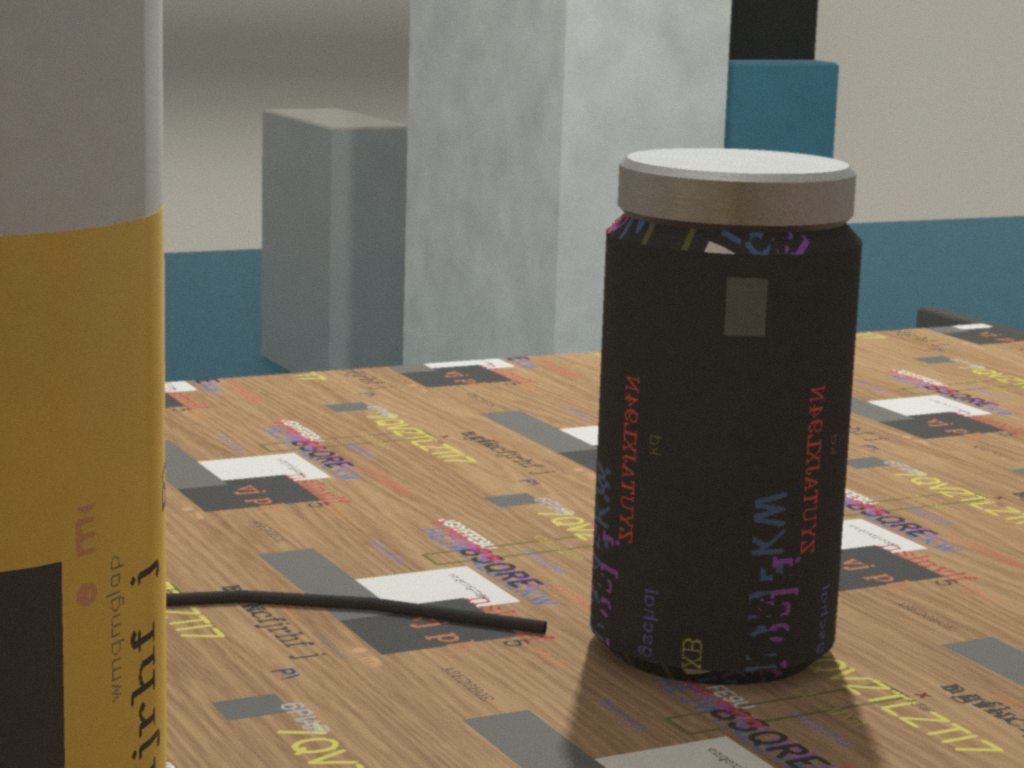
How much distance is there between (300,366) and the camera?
3.935 meters

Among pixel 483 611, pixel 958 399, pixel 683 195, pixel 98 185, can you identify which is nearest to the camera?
pixel 98 185

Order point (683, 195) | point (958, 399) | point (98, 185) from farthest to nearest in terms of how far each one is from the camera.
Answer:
1. point (958, 399)
2. point (683, 195)
3. point (98, 185)

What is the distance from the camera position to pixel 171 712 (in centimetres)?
52.5

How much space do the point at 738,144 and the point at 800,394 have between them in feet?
7.329

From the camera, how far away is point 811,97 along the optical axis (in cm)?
277.4

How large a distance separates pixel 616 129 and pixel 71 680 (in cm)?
199.5

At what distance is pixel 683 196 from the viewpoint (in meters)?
0.529

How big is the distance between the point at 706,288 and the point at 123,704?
0.235 m

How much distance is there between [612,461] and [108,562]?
0.246m

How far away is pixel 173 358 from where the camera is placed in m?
4.088

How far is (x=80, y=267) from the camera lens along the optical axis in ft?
1.031

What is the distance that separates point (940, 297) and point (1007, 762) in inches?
183.21

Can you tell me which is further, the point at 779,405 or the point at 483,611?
the point at 483,611

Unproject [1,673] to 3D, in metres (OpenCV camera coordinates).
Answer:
(-0.078, 0.044, 0.318)

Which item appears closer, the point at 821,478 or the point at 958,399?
the point at 821,478

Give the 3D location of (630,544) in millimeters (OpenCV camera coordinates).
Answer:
(32, 43, 554)

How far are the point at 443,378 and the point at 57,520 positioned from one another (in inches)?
23.74

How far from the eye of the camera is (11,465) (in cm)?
31.2

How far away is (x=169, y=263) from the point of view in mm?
5198

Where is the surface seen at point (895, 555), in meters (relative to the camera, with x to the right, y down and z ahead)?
(0.125, 0.056, 0.678)

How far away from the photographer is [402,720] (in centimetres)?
52.5
